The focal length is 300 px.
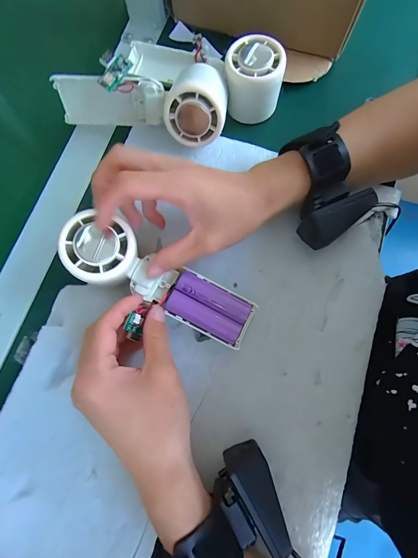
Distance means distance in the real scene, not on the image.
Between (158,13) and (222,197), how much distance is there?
0.921ft

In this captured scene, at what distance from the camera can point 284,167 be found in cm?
24.5

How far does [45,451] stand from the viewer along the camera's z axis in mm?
241

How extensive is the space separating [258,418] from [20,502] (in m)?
0.195

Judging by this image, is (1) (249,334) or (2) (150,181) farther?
(1) (249,334)

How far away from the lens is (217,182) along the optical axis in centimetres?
21.8

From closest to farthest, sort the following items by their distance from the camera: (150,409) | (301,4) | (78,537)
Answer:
(150,409)
(78,537)
(301,4)

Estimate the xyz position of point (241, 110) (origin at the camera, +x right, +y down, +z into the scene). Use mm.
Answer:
(34, -173, 306)

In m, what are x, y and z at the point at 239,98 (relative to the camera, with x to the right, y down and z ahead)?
(0.030, -0.178, 0.294)

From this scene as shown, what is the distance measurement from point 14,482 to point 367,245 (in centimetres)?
36.3

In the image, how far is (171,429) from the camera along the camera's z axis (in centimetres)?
19.0

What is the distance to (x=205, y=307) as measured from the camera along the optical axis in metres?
0.250

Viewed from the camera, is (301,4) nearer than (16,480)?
No

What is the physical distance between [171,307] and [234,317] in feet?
0.177

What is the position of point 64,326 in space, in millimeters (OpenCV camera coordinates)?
(-130, 43, 267)

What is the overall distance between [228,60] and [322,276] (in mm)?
218

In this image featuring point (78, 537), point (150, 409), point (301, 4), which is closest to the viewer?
point (150, 409)

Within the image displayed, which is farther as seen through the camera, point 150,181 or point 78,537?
point 78,537

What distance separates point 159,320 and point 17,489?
0.172 meters

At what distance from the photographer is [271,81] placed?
0.271m

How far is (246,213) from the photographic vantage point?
22.7 cm

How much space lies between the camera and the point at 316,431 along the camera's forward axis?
0.804ft

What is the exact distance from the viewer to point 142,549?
23.1cm
